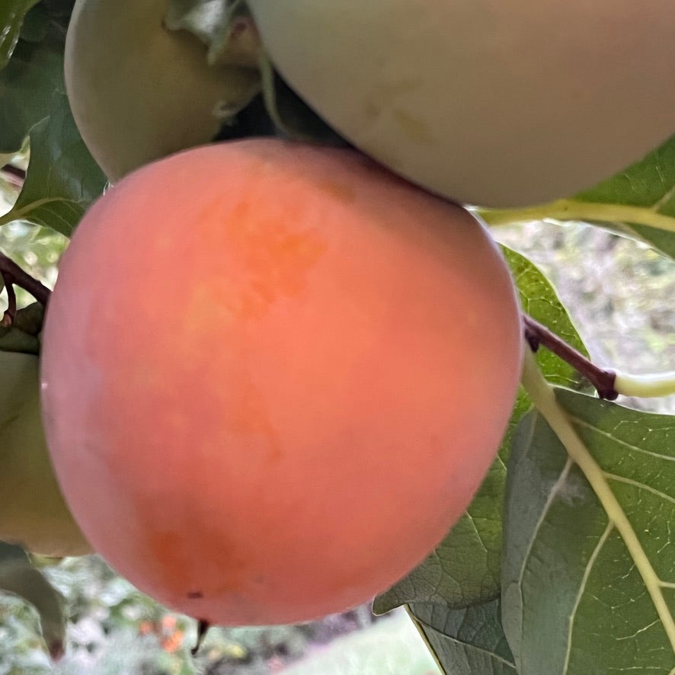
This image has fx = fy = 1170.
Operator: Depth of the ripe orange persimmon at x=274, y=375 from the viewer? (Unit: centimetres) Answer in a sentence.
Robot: The range from the camera to the ripe orange persimmon at x=274, y=375 is 14.6 cm.
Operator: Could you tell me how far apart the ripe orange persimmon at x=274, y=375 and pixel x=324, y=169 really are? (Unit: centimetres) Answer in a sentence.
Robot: Measured point to point, the ripe orange persimmon at x=274, y=375 and pixel x=324, y=169 are 3.0 cm apart.
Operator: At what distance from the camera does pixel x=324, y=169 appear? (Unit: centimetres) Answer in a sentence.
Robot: In this image, the depth of pixel x=324, y=169 is roughly 15.6 cm.
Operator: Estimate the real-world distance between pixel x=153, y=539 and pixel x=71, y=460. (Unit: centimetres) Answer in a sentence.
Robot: The segment joining pixel x=153, y=539 and pixel x=71, y=460 has a length of 1.5 cm.
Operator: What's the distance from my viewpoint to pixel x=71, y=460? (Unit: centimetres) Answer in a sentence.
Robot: Pixel x=71, y=460 appears at a camera distance of 15.3 cm.
